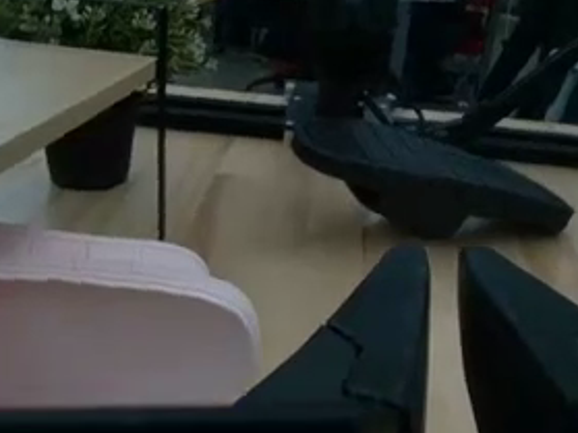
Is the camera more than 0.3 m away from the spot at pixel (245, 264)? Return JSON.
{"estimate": true}

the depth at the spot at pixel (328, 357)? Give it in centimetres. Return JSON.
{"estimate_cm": 6.9}

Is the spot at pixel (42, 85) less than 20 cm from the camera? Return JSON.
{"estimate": false}

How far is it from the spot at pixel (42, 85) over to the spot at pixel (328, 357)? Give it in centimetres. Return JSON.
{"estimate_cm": 33.8}

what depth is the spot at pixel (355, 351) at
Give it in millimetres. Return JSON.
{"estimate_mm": 69}

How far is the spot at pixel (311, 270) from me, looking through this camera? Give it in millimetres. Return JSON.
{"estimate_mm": 507}

